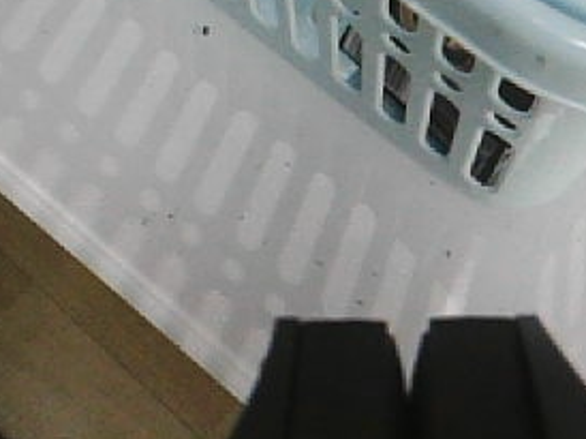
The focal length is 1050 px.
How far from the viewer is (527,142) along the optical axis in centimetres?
29.8

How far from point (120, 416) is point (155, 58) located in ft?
2.60

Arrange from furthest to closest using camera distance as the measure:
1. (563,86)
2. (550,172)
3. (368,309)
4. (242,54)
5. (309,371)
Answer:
(242,54), (368,309), (550,172), (563,86), (309,371)

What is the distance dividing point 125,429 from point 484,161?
854 mm

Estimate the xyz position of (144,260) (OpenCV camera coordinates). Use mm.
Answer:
(-51, 14, 377)

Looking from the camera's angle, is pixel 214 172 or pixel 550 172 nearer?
pixel 550 172

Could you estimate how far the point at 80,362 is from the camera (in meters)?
1.15

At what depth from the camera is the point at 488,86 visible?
0.28m

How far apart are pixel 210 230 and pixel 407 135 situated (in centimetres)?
7.8

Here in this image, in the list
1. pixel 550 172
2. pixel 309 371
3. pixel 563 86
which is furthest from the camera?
pixel 550 172

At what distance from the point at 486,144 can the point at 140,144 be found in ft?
0.43

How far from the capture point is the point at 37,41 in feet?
1.32

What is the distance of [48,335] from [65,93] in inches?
31.65

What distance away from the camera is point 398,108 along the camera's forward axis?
362mm

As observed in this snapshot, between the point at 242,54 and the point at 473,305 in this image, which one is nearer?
the point at 473,305

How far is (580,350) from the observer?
36.8 cm

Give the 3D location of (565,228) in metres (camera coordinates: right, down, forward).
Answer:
(0.100, 0.003, 0.381)

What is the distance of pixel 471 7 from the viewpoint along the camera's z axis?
0.20 meters

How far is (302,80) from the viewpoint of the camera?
397 millimetres

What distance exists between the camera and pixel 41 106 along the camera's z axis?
0.40m

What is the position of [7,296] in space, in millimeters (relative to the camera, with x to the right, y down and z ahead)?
(-302, 79, 1175)

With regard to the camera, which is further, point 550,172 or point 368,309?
point 368,309

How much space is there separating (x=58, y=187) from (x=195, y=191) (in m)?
0.05
